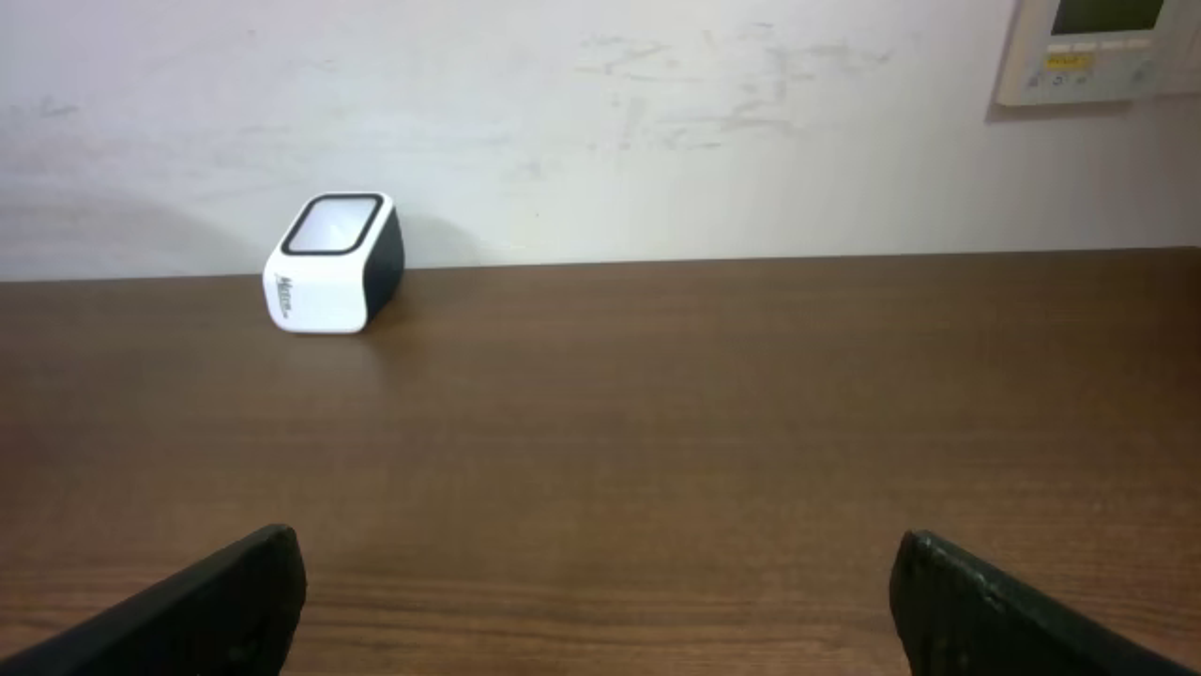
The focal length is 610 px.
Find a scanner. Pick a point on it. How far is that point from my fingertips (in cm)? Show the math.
Where the fingertips would meet: at (593, 559), depth ≈ 9.5 cm
Scanner: at (336, 263), depth ≈ 50.3 cm
Ahead = object depth - fingertip depth = 50.3 - 9.5 = 40.8 cm
Right of the fingertips ≈ -21.3 cm
Down from the fingertips ≈ -9.4 cm
Total distance = √(ahead² + right² + down²) = √(40.8² + (-21.3)² + (-9.4)²) = 47.0 cm
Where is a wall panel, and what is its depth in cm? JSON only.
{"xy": [1100, 46], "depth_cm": 52.8}
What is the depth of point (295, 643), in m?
0.275
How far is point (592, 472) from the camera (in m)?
0.365
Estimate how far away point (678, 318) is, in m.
0.526
